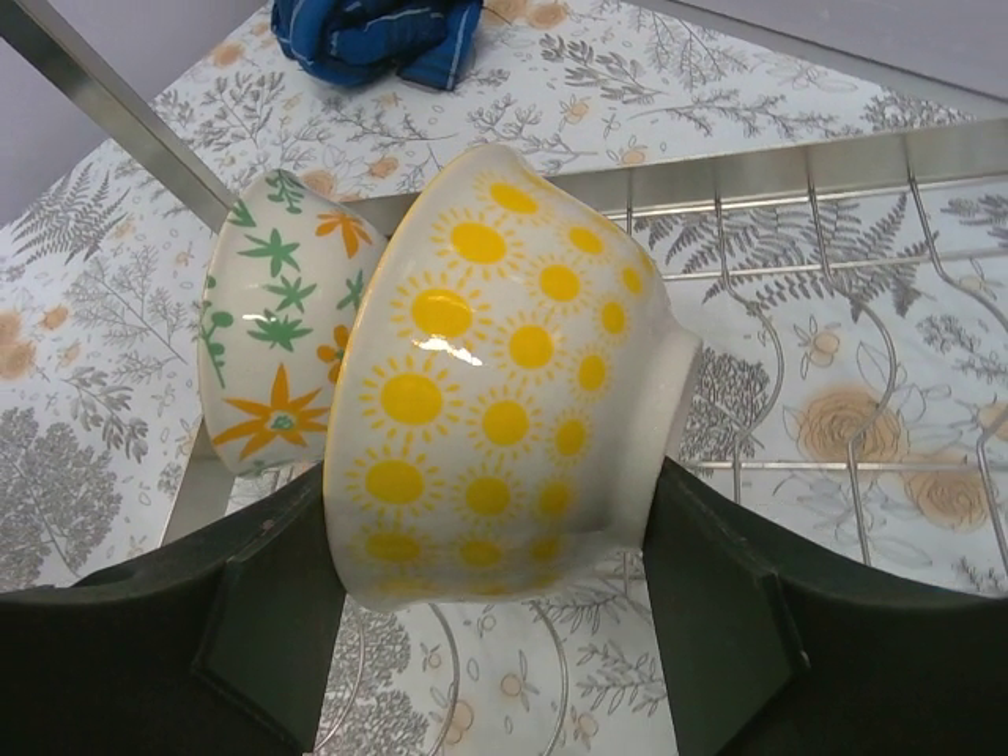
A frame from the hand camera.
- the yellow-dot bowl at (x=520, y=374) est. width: 6 cm
